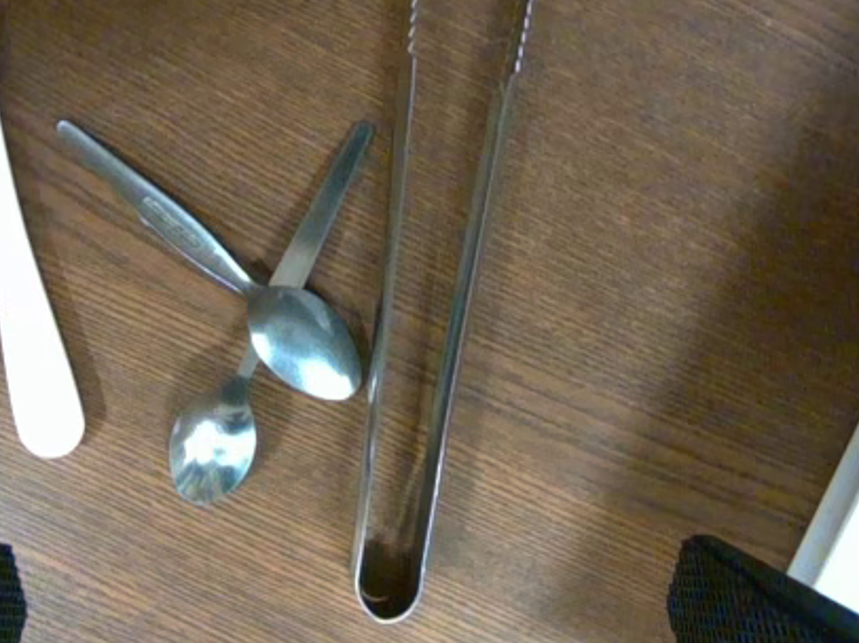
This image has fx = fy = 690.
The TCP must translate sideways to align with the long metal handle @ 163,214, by 2.4 inches to the left.
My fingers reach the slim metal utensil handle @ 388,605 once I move 0.5 inches to the right, 4.4 inches down and 3.8 inches forward.
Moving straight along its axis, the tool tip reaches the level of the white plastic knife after 4.7 inches.
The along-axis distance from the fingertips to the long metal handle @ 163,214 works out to 6.0 inches.
